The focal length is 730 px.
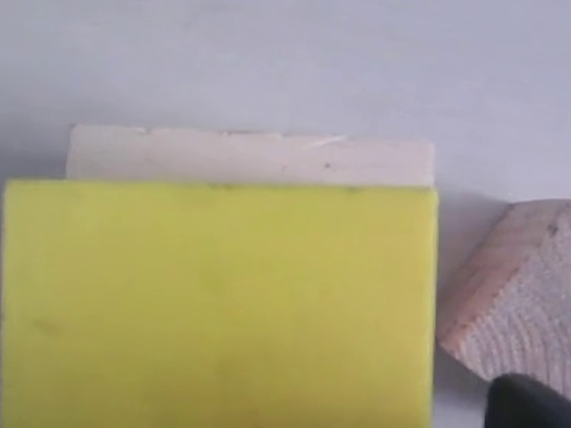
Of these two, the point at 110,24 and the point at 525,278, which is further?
the point at 110,24

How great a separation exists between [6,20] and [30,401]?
6.99 inches

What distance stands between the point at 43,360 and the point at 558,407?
0.072 metres

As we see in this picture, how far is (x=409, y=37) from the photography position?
237 millimetres

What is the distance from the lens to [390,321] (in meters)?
0.098

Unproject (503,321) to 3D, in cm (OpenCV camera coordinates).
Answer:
(5.3, 2.7, 18.7)

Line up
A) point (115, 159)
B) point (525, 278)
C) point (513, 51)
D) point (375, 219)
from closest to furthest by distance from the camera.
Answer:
point (375, 219) → point (115, 159) → point (525, 278) → point (513, 51)

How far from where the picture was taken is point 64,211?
99mm

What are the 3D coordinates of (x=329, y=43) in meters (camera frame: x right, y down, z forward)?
(0.014, -0.054, 0.237)

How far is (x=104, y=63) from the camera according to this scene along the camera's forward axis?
23.9 centimetres

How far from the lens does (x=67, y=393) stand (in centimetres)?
9.9

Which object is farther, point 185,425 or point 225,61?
point 225,61

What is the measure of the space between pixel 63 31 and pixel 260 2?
0.216ft

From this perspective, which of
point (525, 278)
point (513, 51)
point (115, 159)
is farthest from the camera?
point (513, 51)

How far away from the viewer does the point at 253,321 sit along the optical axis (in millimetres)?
100

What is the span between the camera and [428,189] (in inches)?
3.91

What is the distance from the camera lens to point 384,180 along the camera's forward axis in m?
0.158

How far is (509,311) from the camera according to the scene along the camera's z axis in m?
0.187

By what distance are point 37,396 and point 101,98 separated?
6.16 inches

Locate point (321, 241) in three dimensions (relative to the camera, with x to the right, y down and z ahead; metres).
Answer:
(0.005, 0.004, 0.099)

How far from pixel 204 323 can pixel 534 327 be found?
0.114 meters
